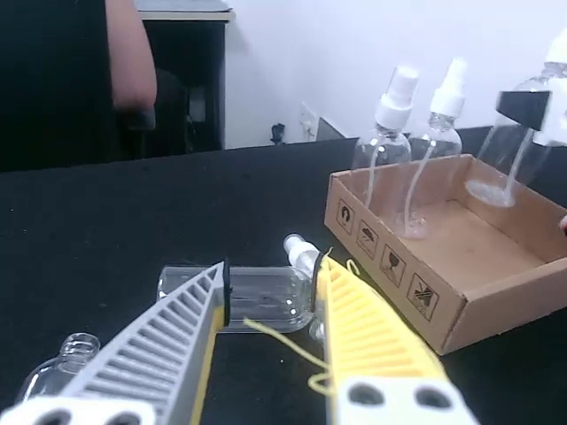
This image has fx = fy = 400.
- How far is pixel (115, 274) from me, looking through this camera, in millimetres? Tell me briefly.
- Its depth is about 298 millimetres.
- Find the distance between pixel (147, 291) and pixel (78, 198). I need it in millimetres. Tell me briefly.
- It comes to 145 millimetres.
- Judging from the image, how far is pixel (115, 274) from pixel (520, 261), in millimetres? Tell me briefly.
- It comes to 324 millimetres.
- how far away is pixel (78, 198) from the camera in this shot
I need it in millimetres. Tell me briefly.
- About 376 millimetres from the camera.
